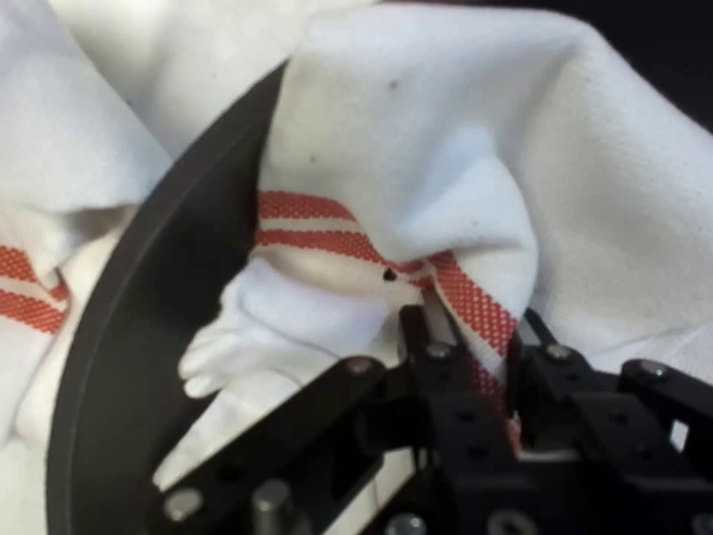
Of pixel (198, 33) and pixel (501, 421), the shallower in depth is pixel (501, 421).
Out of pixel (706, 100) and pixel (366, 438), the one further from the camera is pixel (706, 100).
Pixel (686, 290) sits 6 in from the camera.
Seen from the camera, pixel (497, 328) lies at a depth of 5 in.
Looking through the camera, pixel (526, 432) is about 5 in away.
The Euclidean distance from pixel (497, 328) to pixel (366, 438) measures 2 in.
